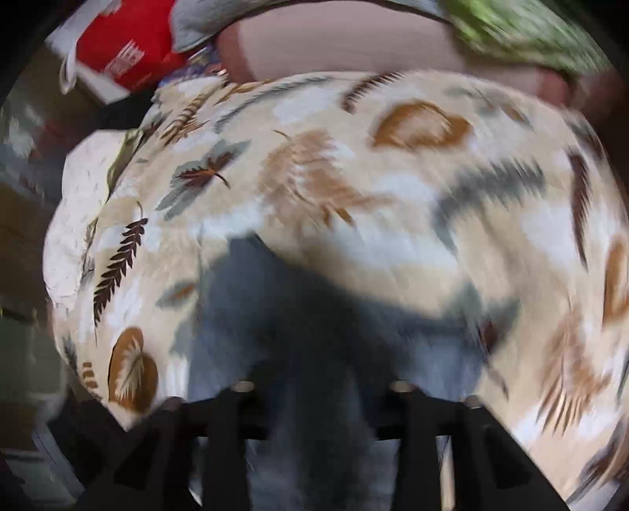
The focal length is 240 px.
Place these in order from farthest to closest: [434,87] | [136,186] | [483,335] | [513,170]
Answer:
1. [136,186]
2. [434,87]
3. [513,170]
4. [483,335]

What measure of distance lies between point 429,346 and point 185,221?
0.312 meters

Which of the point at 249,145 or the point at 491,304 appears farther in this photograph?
the point at 249,145

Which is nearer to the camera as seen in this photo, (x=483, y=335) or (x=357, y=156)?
(x=483, y=335)

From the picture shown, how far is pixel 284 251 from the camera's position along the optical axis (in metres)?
0.236

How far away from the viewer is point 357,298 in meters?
0.204

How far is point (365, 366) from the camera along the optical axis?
0.551 feet

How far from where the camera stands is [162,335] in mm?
239

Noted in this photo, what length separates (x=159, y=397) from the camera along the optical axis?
0.216m

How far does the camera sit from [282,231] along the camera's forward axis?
9.61 inches

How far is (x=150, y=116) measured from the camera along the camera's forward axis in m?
0.426

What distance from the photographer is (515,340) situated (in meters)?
0.158

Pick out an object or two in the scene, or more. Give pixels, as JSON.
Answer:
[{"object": "pants", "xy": [252, 315]}]

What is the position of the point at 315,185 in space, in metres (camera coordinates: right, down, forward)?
(-0.004, -0.101, 0.254)

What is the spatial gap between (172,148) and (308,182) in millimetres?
317

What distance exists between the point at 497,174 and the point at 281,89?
379 millimetres

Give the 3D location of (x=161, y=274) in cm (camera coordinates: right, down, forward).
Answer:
(-20.4, -0.3, 26.5)

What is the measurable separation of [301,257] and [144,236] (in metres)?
0.262
